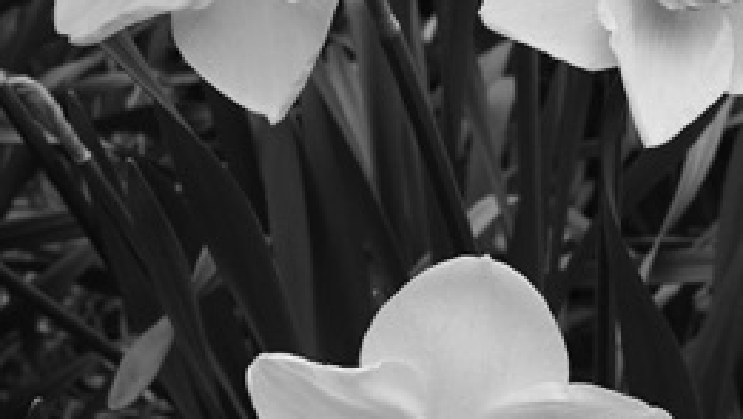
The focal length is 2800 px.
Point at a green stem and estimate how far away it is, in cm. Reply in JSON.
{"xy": [530, 58], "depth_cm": 69.5}
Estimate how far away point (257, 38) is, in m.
0.588
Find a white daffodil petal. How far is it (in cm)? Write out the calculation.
Location: (468, 337)
Edges: (371, 326), (565, 346)
Apparent size = √((565 − 371)² + (346 − 326)²) = 195 px
Physical size ≈ 3.9 cm
Depth = focal length × physical size / apparent size = 2800 × 3.9 / 195 = 56.0 cm
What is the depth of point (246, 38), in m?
0.590
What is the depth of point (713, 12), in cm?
59.5
